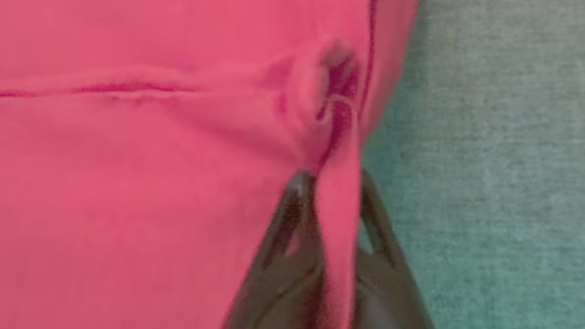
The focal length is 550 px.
<question>The surface at x=547, y=29 is how far from the camera? Say it as you would aloud.</question>
<answer>thirteen centimetres</answer>
<question>Between the surface at x=360, y=47 and the surface at x=41, y=174, which is at greater depth?</question>
<answer>the surface at x=41, y=174</answer>
<question>The surface at x=576, y=73 closer than the surface at x=0, y=142? True or false?</question>
<answer>true</answer>
<question>Work out how far the surface at x=41, y=174 is from the surface at x=547, y=29. Say it as you would aloud.</question>
<answer>thirteen centimetres</answer>
